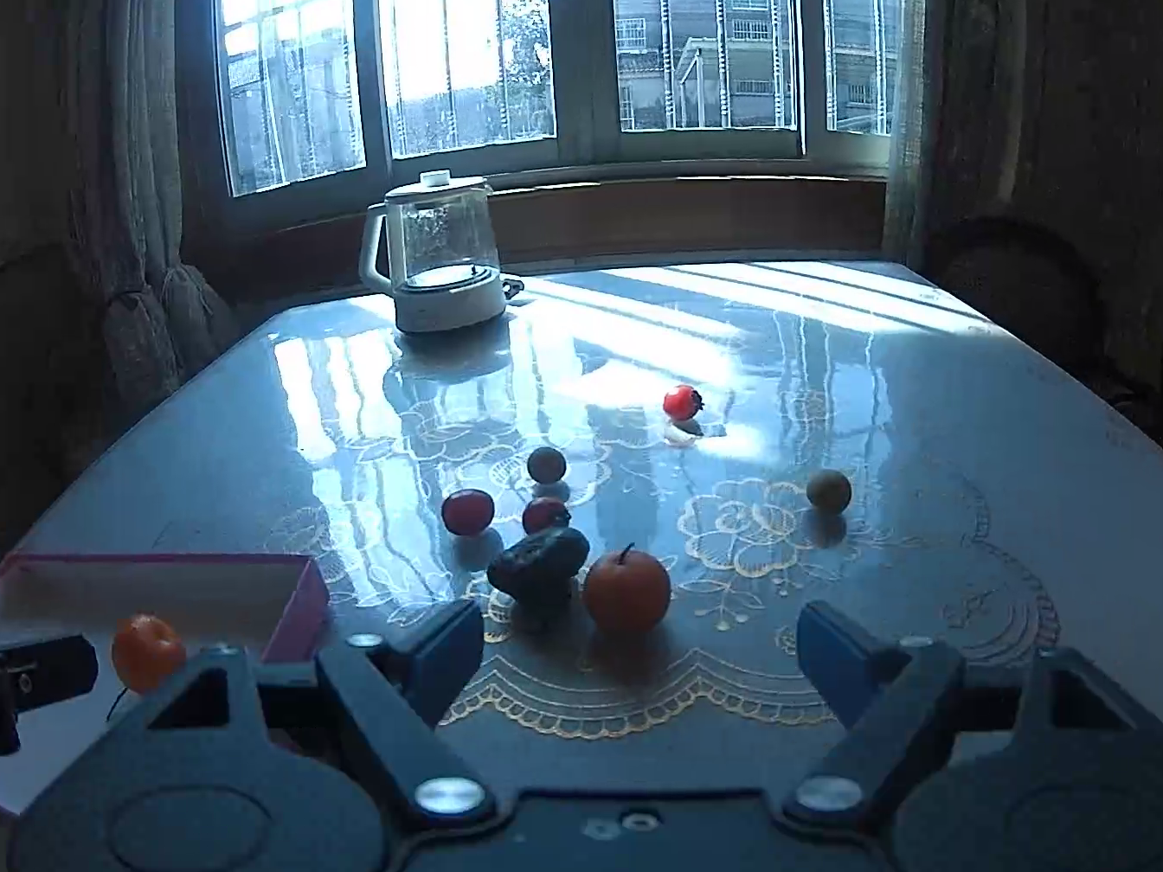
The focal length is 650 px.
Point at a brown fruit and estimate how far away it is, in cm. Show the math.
Location: (625, 595)
Edge pixels: (588, 612), (667, 572)
Apparent size = √((667 - 588)² + (612 - 572)²) = 89 px
Physical size ≈ 3.8 cm
Distance from the camera = focal length × physical size / apparent size = 650 × 3.8 / 89 = 27.8 cm
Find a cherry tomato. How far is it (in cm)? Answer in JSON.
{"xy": [144, 654], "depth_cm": 22.9}
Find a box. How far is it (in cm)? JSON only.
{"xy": [260, 603], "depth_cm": 29.4}
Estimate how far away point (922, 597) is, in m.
0.29
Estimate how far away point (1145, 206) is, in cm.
95.7
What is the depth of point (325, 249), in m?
1.18
